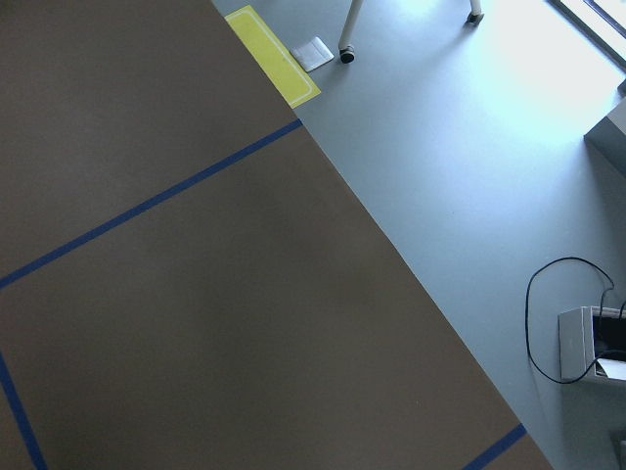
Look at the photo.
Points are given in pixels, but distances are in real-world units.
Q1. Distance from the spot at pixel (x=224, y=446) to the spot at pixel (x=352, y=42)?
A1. around 1500 mm

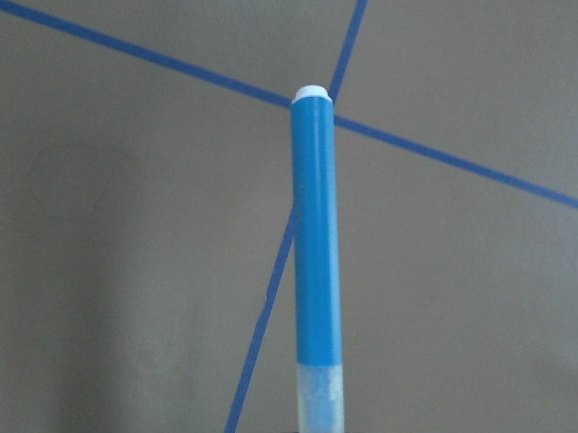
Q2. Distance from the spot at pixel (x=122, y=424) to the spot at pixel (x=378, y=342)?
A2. around 253 mm

